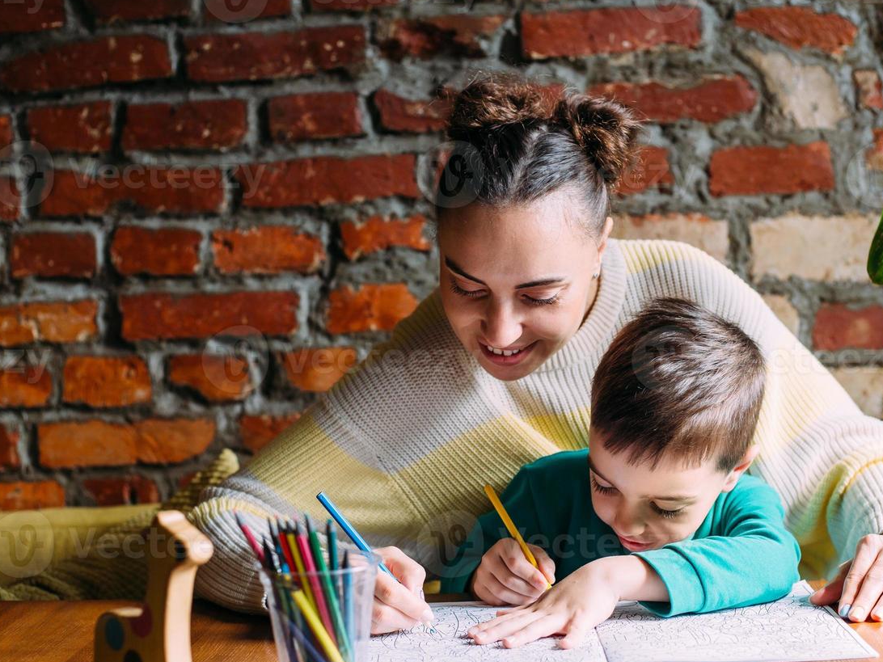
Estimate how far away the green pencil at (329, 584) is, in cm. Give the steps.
Edge pixels: (316, 531), (341, 648)
Actual span parallel to the image plane ≈ 8.6 cm
Span in pixels = sqrt((341 - 316)^2 + (648 - 531)^2) = 120 px
Focal length ≈ 1100 px
Distance from the camera = focal length * actual span / span in pixels = 1100 * 8.6 / 120 = 78.8 cm
